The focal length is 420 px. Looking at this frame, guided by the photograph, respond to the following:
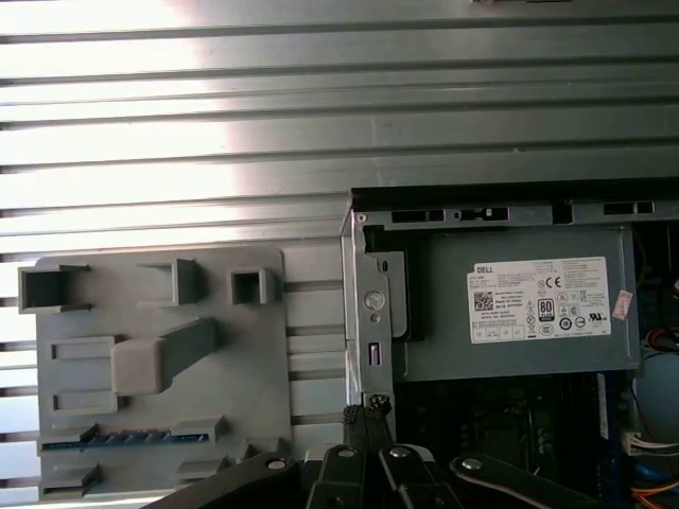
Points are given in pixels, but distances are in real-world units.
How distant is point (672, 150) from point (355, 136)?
0.978ft

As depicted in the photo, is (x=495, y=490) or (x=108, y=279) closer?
(x=495, y=490)

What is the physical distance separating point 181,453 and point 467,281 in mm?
294

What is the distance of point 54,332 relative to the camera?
0.37 metres

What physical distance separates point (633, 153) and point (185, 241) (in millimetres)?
424

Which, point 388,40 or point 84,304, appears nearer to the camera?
point 84,304

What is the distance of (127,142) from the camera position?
380 mm

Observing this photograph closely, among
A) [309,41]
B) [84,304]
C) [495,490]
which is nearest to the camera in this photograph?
[495,490]

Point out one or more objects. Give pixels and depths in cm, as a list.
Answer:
- grey holder plate [249,350]: 37.1 cm

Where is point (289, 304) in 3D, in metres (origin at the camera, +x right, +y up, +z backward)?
(-0.044, -0.040, -0.378)

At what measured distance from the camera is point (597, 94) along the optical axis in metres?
0.39

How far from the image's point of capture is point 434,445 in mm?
358

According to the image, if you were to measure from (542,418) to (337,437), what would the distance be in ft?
0.59

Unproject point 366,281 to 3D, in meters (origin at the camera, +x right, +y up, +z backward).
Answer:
(0.014, -0.011, -0.210)

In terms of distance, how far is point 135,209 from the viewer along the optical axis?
378 mm

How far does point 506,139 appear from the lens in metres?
0.39

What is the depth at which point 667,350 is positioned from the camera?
334 millimetres

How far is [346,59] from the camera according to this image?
38.7cm
